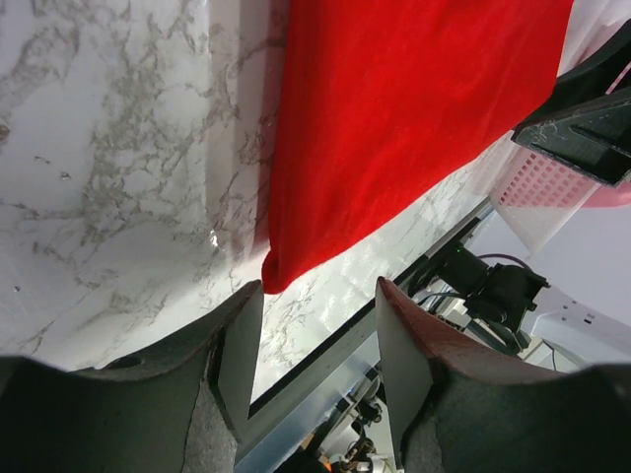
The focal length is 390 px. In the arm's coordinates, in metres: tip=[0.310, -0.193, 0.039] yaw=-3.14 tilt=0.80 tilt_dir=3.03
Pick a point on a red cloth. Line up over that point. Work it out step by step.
Red cloth: pixel (401, 88)
Going straight down, the gripper lands at: (302, 273)
Error right in the image ≈ 0.058 m
Error up in the image ≈ 0.051 m
Image right, in the arm's axes = (cos(yaw), sin(yaw)) = (cos(-3.14), sin(-3.14)) = (-1.000, -0.002)
Image up, in the arm's axes = (-sin(yaw), cos(yaw)) = (0.002, -1.000)
Move = error right * image right + error up * image up = 0.058 * (-1.000, -0.002) + 0.051 * (0.002, -1.000) = (-0.058, -0.051) m
Target = tip + move = (0.310, -0.193) + (-0.058, -0.051) = (0.252, -0.244) m
Distance to move = sqrt((-0.058)^2 + (-0.051)^2) = 0.077 m
Lined up to begin with (within 0.02 m)? 0.077 >= 0.02, so no
